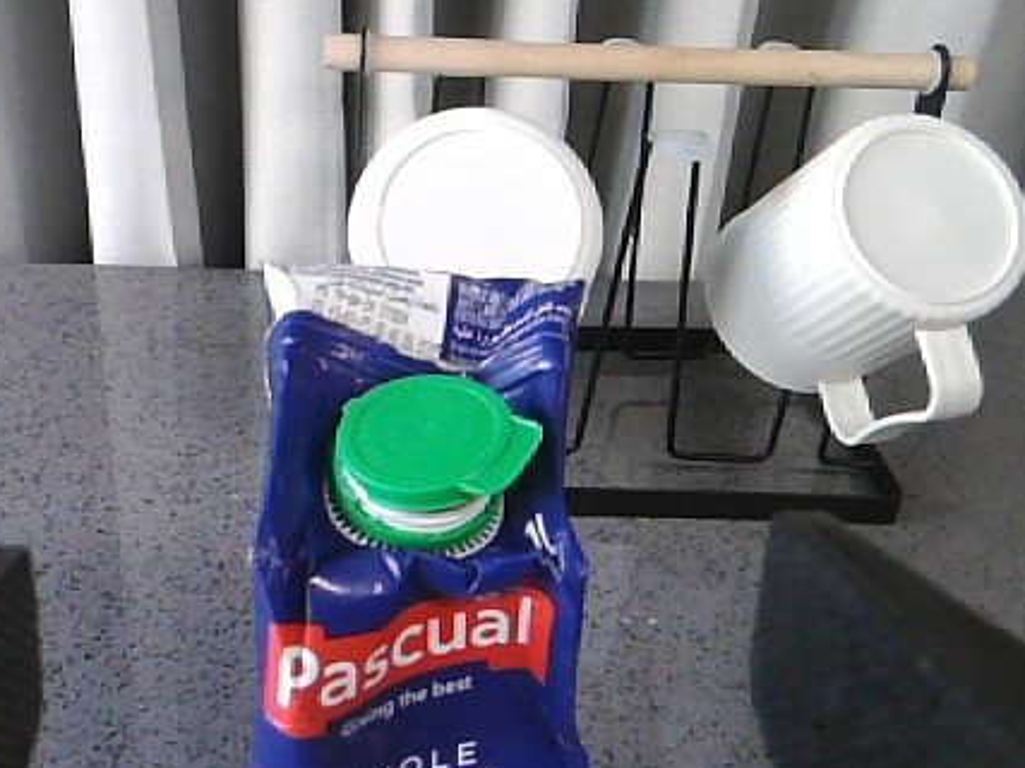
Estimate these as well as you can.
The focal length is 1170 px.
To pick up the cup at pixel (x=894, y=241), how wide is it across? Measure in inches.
About 4.4 inches.
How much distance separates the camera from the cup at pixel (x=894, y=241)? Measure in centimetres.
About 39.0 centimetres from the camera.
